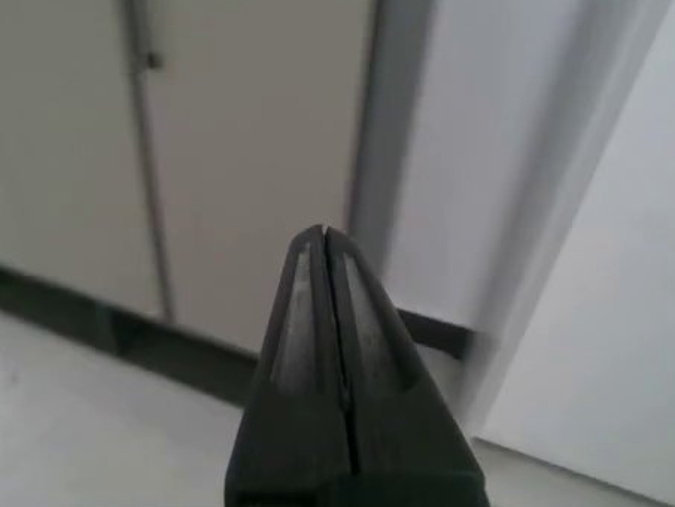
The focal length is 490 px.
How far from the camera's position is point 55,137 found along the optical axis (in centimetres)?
57.2

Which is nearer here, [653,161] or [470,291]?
[653,161]

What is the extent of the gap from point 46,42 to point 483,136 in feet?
1.817

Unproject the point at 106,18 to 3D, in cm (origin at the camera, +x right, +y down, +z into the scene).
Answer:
(-22.8, -23.2, 46.3)

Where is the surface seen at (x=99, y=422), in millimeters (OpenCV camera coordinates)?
(-356, 253, 689)

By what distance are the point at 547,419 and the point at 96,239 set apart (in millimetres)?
621

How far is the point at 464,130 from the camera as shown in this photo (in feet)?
2.308

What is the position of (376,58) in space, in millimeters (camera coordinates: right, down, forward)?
(31, -162, 417)

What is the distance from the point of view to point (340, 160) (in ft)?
1.551

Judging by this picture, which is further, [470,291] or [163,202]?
[470,291]

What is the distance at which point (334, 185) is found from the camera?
49.0cm

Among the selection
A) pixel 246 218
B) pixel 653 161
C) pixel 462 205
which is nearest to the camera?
pixel 653 161

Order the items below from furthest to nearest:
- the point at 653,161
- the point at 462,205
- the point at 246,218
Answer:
the point at 462,205, the point at 246,218, the point at 653,161

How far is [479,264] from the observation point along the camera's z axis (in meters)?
0.815

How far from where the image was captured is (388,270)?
2.881 feet

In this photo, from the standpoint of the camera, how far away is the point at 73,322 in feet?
2.633

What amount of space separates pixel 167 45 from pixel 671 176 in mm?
443

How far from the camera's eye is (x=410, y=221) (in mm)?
809

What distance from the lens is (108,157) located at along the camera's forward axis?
561 millimetres

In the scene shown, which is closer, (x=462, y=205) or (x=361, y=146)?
(x=361, y=146)

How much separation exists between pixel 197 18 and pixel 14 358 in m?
0.647

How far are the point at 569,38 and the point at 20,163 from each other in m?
0.707

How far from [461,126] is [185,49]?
15.72 inches
